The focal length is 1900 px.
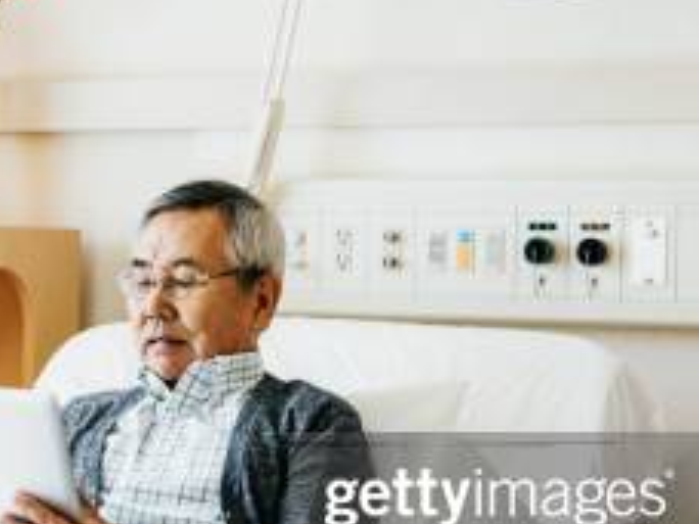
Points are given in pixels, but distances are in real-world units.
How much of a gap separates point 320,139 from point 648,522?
0.77 meters

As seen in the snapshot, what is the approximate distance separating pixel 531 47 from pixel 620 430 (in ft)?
2.23

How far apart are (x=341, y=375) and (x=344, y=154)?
1.64 feet

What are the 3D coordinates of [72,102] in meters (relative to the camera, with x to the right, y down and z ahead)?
(-0.46, -0.27, 3.16)

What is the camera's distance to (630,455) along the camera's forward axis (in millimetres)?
2562

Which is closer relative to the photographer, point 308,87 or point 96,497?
point 96,497

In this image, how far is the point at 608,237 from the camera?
280 centimetres

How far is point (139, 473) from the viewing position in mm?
2296

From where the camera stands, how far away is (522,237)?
2.85 meters

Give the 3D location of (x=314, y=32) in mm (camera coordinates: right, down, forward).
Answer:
(-57, -365, 3042)

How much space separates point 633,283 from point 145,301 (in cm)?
81

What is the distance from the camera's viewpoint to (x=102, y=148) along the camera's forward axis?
318cm

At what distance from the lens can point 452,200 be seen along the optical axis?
2.88 m

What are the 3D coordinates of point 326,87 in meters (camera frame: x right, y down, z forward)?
(-0.04, -0.27, 3.01)

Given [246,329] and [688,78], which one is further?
[688,78]

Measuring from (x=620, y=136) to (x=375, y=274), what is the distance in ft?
1.36

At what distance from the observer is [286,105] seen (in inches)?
120

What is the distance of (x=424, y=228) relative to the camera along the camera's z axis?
2.89 metres

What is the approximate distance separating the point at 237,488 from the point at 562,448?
0.49 m

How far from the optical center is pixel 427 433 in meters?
2.46

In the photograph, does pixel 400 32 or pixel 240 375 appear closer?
pixel 240 375
